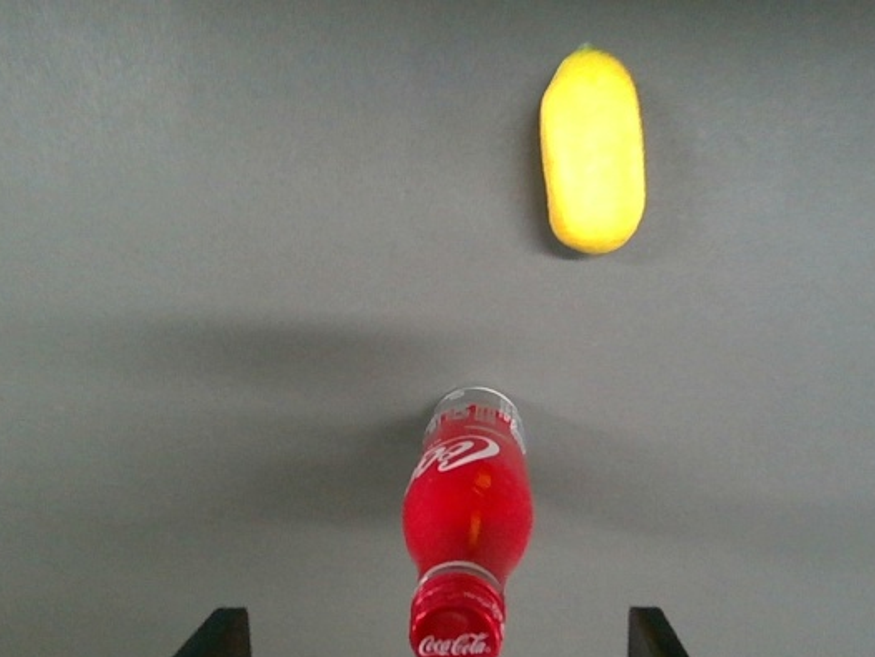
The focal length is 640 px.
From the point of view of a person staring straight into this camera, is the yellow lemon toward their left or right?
left
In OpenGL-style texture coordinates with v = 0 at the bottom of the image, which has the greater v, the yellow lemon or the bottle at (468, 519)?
the yellow lemon
